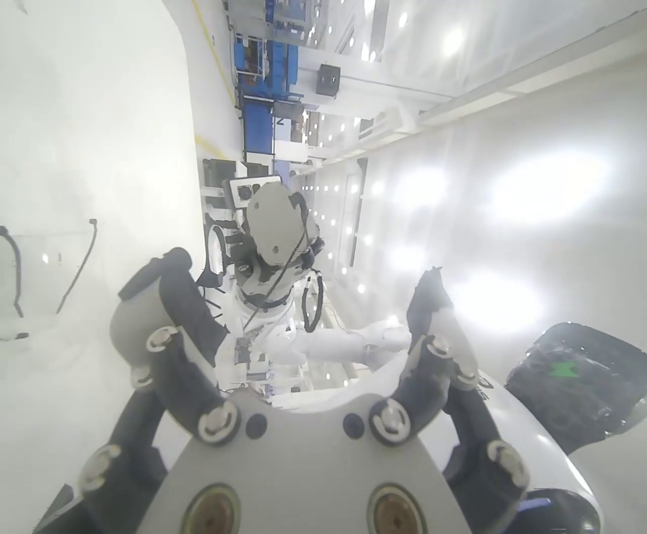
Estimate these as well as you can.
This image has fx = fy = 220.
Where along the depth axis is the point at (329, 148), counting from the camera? 6161 mm
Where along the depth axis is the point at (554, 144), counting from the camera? 1919 mm
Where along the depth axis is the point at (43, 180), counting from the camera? 199 mm
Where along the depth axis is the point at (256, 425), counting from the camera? 61 mm
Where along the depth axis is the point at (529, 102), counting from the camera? 2124 mm
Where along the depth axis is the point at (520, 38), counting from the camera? 2220 mm
